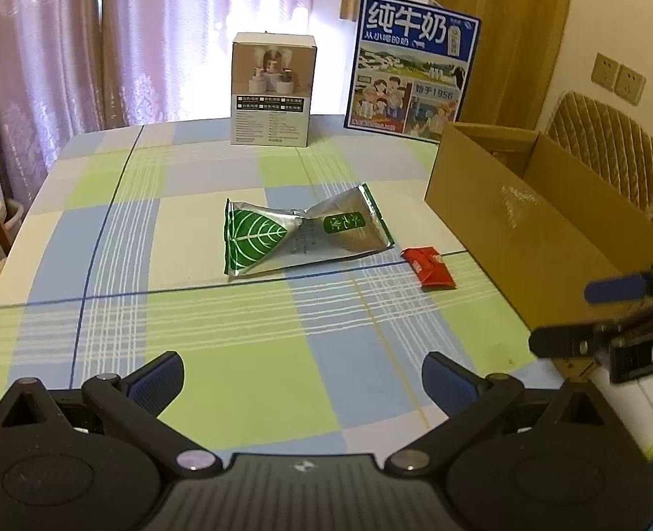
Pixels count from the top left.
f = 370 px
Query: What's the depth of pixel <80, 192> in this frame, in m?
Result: 0.435 m
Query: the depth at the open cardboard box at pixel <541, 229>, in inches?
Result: 12.6 in
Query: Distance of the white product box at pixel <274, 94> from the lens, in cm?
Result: 52.6 cm
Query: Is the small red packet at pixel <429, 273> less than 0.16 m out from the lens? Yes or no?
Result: No
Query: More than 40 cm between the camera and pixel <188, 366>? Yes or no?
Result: No
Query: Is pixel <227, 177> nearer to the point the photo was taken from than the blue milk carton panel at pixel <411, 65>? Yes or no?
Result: Yes
